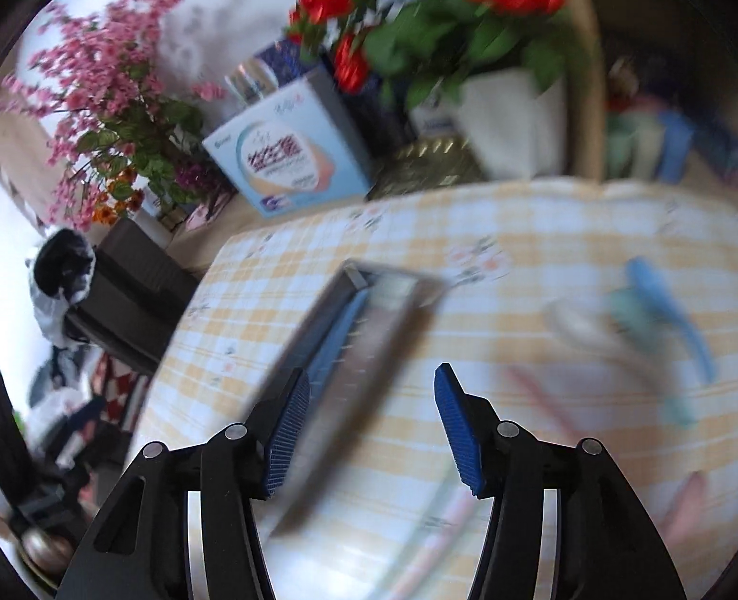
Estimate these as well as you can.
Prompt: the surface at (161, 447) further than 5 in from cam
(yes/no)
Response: no

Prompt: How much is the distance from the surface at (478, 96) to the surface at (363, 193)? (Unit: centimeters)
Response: 29.8 cm

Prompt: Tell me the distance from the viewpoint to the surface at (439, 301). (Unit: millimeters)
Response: 286 mm

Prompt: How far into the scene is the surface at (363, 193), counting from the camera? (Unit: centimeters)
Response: 50.9 cm

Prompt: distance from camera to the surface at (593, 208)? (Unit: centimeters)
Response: 25.8 cm

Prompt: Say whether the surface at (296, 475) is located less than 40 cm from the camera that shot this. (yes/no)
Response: yes

